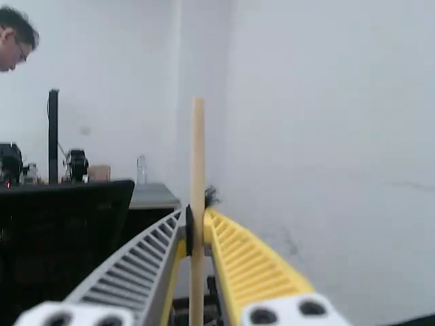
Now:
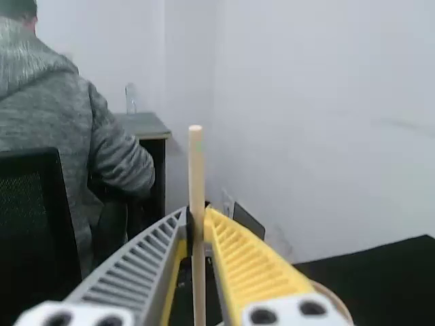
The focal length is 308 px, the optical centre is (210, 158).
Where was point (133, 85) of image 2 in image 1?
[144, 156]
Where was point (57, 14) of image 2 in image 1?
[78, 93]
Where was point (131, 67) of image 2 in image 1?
[144, 140]
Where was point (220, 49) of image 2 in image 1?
[229, 121]
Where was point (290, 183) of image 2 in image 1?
[307, 252]
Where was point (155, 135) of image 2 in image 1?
[164, 204]
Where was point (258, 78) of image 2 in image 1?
[267, 145]
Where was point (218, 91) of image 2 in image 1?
[227, 160]
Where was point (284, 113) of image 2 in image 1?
[295, 178]
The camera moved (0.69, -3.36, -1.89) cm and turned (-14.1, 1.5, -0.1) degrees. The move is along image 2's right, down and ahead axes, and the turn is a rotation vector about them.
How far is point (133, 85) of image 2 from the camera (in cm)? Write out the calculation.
Same point in image 1: (144, 156)
Lens distortion: small
Without the rotation = (144, 156) rotated by (14.1, -1.5, 0.1) degrees = (133, 78)
Parallax in y = 78 - 85 = -7 px, too small to triangulate
Estimated depth ≈ 175.0 cm
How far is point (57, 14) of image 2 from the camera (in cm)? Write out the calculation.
Same point in image 1: (78, 93)
Lens distortion: small
Without the rotation = (78, 93) rotated by (14.1, -1.5, 0.1) degrees = (56, 6)
Parallax in y = 6 - 14 = -8 px, too small to triangulate
Estimated depth ≈ 153.7 cm
